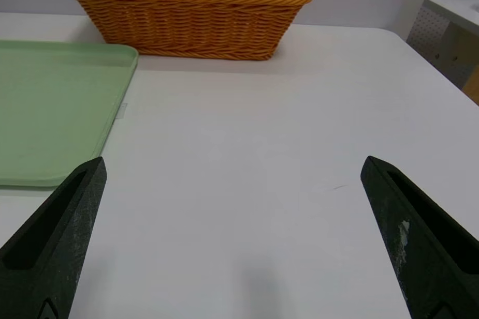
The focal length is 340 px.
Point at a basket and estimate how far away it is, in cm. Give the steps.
Position in the image: (229, 26)
Endpoints: (97, 26), (288, 26)
Size in pixels = 288 - 97 = 191 px
Physical size ~ 24.1 cm
Depth = focal length * physical size / size in pixels = 340 * 24.1 / 191 = 42.9 cm
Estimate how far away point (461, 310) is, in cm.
6.8
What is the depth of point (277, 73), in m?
0.431
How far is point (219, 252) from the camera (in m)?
0.223
